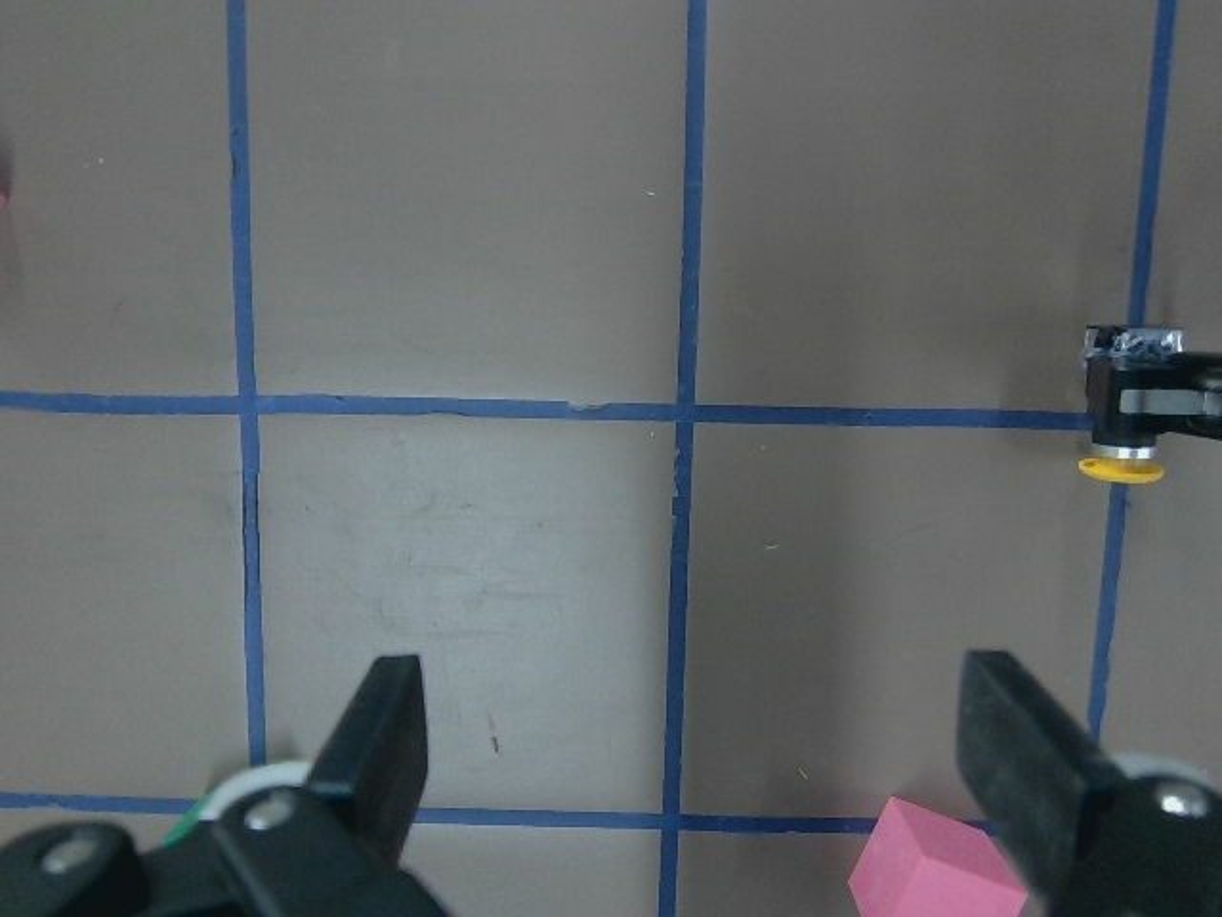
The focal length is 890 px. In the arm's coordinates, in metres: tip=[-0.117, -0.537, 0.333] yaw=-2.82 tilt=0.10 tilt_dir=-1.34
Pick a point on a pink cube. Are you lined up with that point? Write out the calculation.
Pink cube: pixel (927, 864)
Going straight down, the gripper lands at: (656, 461)
Gap right in the picture ≈ 0.134 m
Gap up in the picture ≈ -0.200 m
Picture right, in the arm's axes = (cos(yaw), sin(yaw)) = (cos(-2.82), sin(-2.82)) = (-0.949, -0.316)
Picture up, in the arm's axes = (-sin(yaw), cos(yaw)) = (0.316, -0.949)
Move = gap right * picture right + gap up * picture up = 0.134 * (-0.949, -0.316) + (-0.200) * (0.316, -0.949) = (-0.190, 0.147) m
New position = tip + move = (-0.117, -0.537) + (-0.190, 0.147) = (-0.307, -0.390) m
Distance to move = sqrt((-0.190)^2 + 0.147^2) = 0.240 m
Lined up (within 0.02 m)? 0.240 >= 0.02, so no
